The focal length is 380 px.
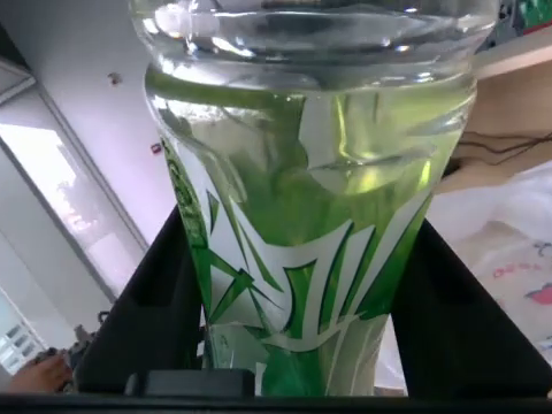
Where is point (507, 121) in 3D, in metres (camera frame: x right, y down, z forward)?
(0.471, -0.174, 0.772)

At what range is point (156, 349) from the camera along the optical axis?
0.233 ft

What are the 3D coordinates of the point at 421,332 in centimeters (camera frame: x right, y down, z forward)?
(3.2, 2.8, 8.5)

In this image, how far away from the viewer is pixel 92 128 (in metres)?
3.111

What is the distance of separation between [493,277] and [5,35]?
3715mm

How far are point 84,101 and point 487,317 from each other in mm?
3505

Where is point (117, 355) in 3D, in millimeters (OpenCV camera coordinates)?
(-30, 28, 69)

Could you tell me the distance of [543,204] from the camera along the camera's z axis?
45.6 centimetres

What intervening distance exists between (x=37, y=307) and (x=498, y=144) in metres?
2.415

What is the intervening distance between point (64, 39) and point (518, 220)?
3.410 metres

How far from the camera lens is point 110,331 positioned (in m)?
0.074

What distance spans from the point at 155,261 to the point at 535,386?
0.081m

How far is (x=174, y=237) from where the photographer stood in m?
0.097

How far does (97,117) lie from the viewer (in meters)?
3.086

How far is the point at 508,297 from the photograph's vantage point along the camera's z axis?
1.285 feet

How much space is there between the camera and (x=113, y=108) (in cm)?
306.8

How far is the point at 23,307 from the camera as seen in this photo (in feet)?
7.048
